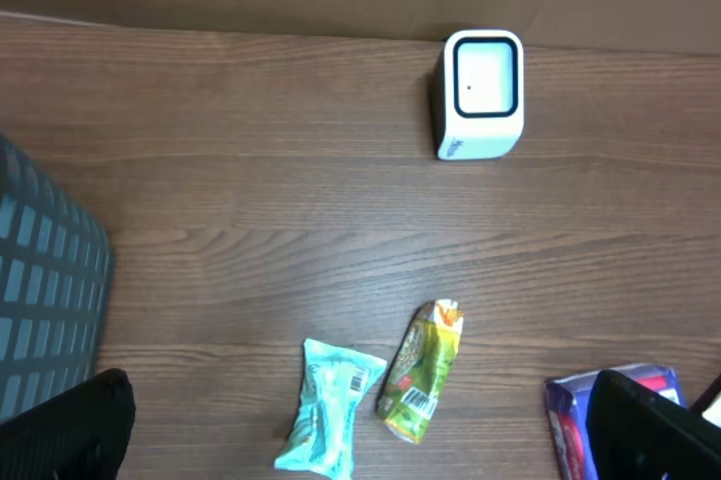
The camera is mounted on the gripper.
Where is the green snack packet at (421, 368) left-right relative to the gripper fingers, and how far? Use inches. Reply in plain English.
The lateral move that lines the hand up with the green snack packet at (421, 368) is 2.6 in to the right.
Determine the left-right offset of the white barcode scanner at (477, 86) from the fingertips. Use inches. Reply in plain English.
Measured sideways from the fingers, the position of the white barcode scanner at (477, 86) is 5.2 in to the right.
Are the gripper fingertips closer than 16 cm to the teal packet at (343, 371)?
no
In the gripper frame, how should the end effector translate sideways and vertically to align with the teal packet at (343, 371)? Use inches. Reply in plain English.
The sideways and vertical offset from the gripper's axis to the teal packet at (343, 371) is 0.4 in to the left and 9.2 in down.
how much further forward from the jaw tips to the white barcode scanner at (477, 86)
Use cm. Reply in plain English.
The white barcode scanner at (477, 86) lies ahead of the gripper tips, along the gripper axis, by 42.2 cm.
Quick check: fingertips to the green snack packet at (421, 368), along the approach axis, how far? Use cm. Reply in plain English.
The gripper's remaining advance to be level with the green snack packet at (421, 368) is 25.6 cm.
